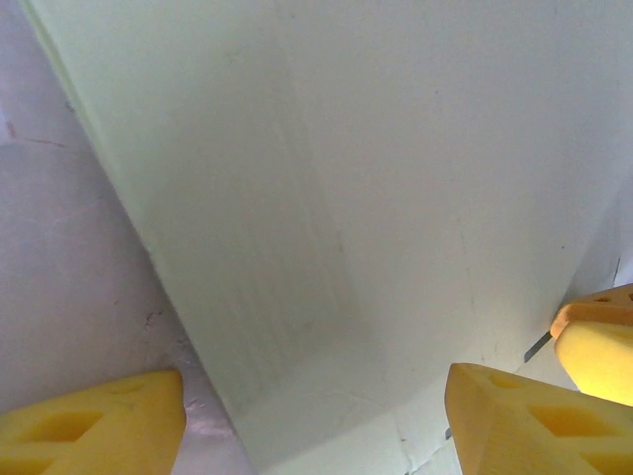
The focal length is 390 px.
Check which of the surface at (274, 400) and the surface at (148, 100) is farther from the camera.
the surface at (274, 400)
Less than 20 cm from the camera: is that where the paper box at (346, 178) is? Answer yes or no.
yes
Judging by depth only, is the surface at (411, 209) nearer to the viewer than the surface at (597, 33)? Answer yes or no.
yes
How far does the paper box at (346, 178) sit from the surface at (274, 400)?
6.3 cm
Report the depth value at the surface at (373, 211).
11.2 cm
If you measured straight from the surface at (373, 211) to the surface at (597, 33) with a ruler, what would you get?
13.5 cm
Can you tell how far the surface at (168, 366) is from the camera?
8.9 cm
